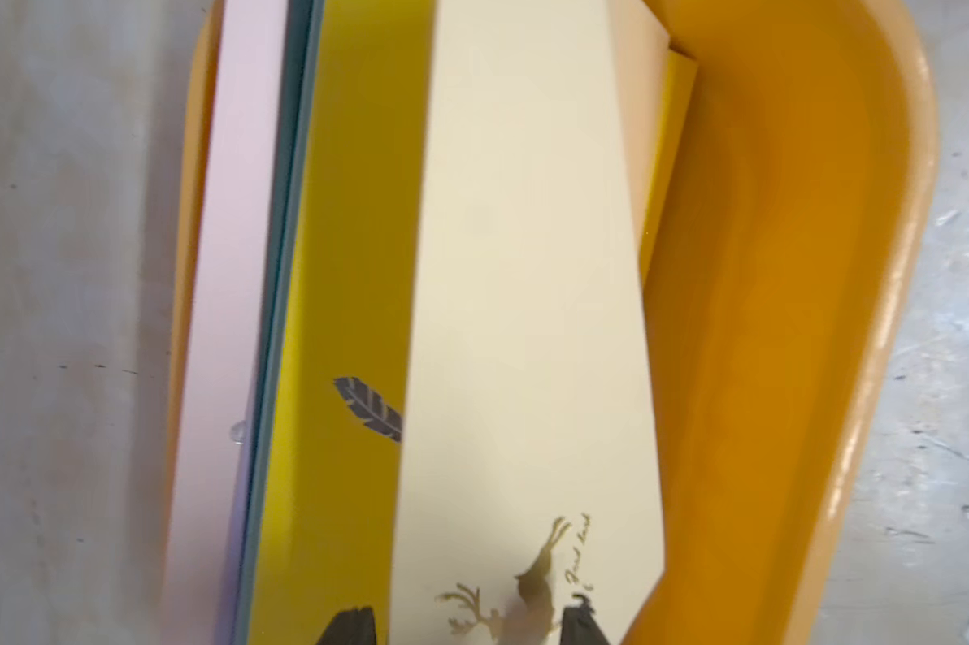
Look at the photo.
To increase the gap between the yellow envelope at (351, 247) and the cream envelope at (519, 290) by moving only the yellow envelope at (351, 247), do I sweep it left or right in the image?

left

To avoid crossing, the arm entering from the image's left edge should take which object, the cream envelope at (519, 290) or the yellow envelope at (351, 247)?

the yellow envelope

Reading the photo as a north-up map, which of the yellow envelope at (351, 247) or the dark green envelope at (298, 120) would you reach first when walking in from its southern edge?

the yellow envelope

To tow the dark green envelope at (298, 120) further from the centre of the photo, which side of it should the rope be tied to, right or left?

left

